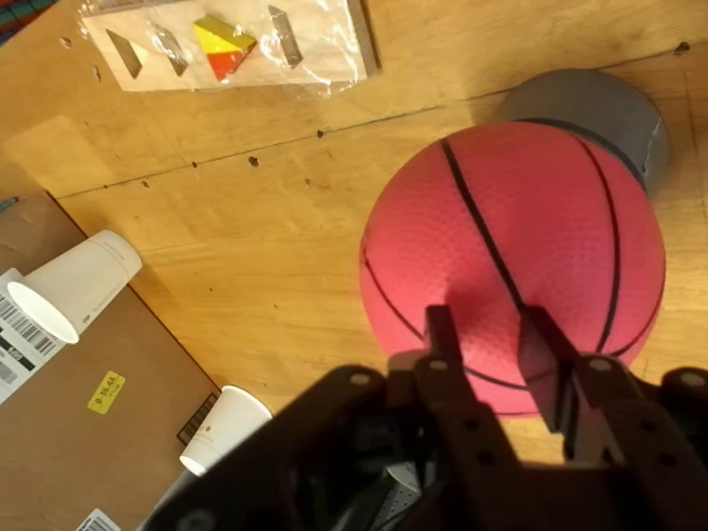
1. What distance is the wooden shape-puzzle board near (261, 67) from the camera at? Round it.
Roughly 0.33 m.
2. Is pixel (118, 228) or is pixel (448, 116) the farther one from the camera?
Pixel (118, 228).
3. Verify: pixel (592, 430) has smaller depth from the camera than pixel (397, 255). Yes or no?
Yes.
